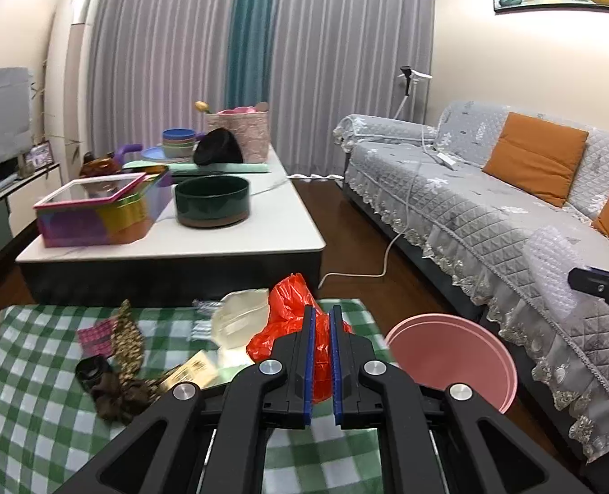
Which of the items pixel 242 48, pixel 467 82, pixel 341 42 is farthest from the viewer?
pixel 341 42

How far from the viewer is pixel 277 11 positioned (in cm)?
157.4

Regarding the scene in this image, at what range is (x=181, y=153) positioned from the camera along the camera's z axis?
30.76 inches

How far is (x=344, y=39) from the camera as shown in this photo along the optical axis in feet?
5.817

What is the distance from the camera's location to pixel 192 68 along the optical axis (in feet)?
5.524

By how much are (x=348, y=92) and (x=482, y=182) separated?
59.31 inches

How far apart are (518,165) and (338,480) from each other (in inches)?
53.42

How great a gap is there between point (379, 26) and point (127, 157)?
2.185m

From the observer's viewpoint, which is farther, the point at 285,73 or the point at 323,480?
the point at 285,73

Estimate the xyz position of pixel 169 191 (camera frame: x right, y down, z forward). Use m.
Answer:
(-0.296, -0.120, 0.547)

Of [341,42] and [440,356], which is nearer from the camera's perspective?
[440,356]

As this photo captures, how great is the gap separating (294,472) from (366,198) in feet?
4.514

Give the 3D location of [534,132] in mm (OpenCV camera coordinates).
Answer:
(1067, -541, 885)

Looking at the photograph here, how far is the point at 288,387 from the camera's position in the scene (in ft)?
0.241

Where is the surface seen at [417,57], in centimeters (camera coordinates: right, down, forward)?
(96.1, -167.9, 188.2)

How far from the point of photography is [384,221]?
4.129 feet

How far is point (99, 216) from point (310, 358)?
1.399ft

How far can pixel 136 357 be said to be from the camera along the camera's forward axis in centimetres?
30.3

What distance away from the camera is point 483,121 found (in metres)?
1.303

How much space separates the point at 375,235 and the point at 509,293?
0.863m

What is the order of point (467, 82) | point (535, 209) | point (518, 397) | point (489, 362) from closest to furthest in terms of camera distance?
point (489, 362) < point (518, 397) < point (535, 209) < point (467, 82)

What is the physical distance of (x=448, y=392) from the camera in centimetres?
6.1
